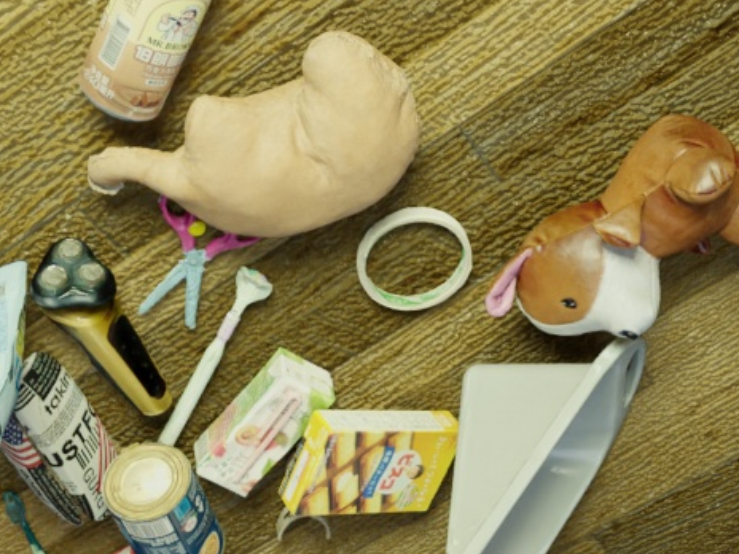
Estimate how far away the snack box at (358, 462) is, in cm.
118.4
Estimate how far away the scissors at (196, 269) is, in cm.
107.6
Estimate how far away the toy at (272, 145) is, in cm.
98.7
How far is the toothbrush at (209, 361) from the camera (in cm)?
114.5
